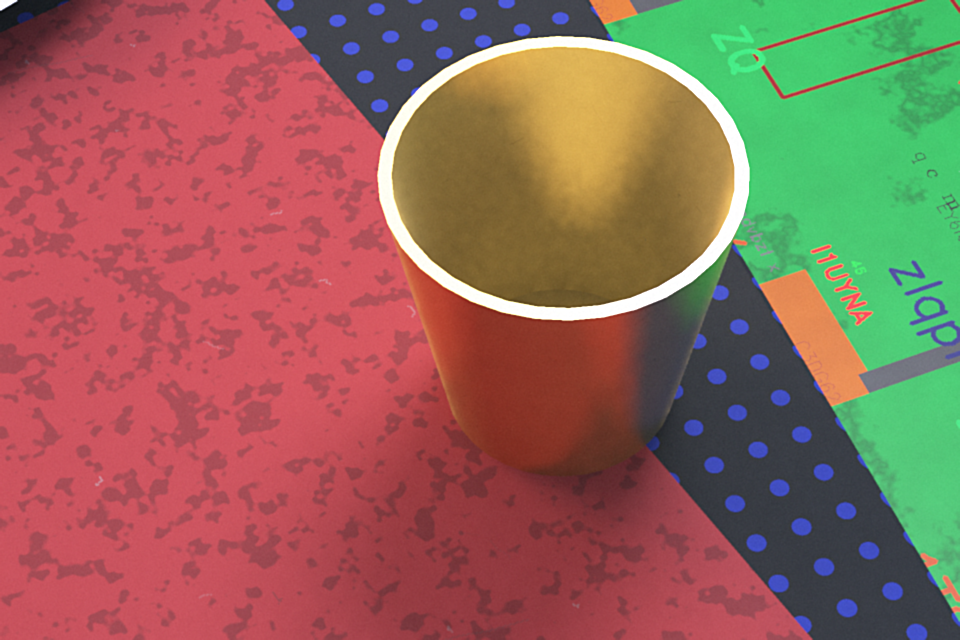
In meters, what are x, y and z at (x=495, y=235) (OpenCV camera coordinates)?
(0.004, -0.022, 0.573)

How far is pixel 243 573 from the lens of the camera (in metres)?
0.547

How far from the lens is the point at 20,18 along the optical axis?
2.187 ft

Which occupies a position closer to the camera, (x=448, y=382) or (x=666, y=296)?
(x=666, y=296)

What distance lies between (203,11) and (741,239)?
2.966 ft

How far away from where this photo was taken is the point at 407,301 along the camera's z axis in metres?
0.597

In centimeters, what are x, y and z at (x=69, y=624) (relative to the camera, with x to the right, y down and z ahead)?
(-10.2, 7.6, 53.9)

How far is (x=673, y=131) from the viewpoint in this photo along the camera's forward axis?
1.768 ft

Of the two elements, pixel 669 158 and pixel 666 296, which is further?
pixel 669 158

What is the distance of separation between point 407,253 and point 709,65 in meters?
1.160

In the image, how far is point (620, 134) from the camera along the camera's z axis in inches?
21.69

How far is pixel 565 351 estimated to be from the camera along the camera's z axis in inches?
19.66

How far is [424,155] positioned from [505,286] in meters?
0.065

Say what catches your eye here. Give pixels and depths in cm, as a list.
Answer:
- cup (562, 226): 57.7 cm

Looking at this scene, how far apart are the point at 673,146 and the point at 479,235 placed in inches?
2.36

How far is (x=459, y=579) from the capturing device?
1.787 feet

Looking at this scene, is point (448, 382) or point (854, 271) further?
point (854, 271)

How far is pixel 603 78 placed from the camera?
1.774 feet
